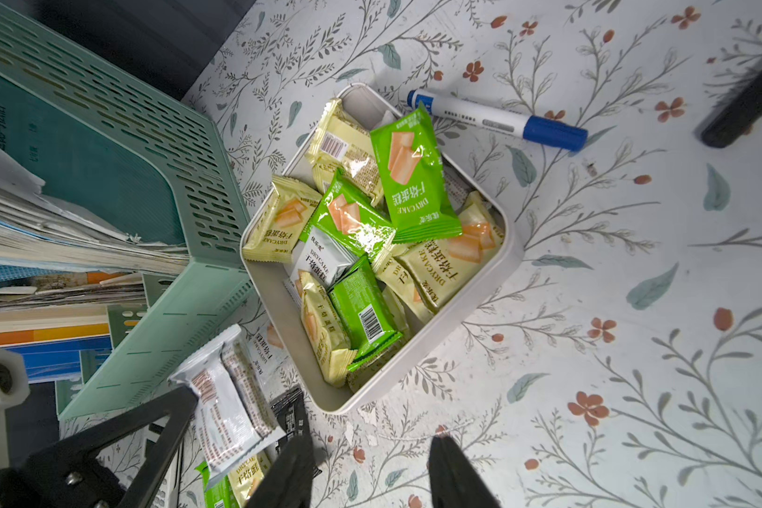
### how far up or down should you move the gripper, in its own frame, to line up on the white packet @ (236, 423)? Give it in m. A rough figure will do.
Shift 0.08 metres down.

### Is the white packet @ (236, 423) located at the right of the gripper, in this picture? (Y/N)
N.

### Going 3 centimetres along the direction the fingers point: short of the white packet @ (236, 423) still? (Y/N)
Y.

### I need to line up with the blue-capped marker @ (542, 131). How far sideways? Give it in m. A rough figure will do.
Probably 0.11 metres to the right.

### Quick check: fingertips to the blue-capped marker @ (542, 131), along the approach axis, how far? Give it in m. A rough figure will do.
About 0.17 metres.

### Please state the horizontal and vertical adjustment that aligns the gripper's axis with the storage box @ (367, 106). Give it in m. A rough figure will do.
The gripper should go 0.01 metres to the left and 0.09 metres up.

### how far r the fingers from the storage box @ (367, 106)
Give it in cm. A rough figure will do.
27 centimetres in a straight line.

